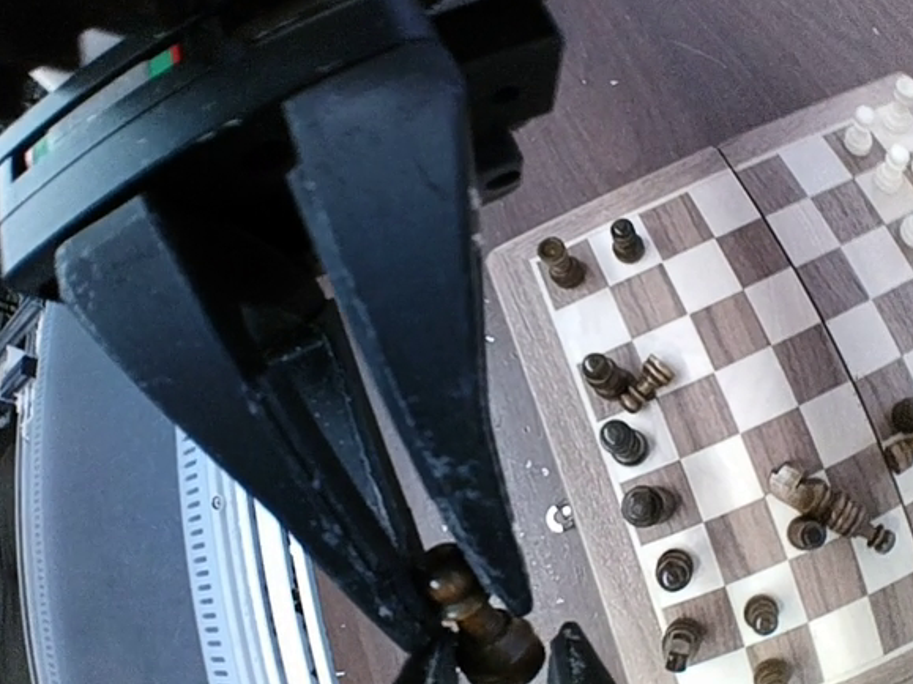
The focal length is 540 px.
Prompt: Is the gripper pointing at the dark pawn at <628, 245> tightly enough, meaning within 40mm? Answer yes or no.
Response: no

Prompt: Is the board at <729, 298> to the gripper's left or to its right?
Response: right

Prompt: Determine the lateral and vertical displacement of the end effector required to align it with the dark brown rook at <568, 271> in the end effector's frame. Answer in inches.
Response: right: 1.4, up: 0.8

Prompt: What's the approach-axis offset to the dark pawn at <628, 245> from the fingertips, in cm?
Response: 18.8

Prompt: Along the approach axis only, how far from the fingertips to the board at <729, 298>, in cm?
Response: 16.6

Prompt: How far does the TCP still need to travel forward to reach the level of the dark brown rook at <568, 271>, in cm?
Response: 19.4

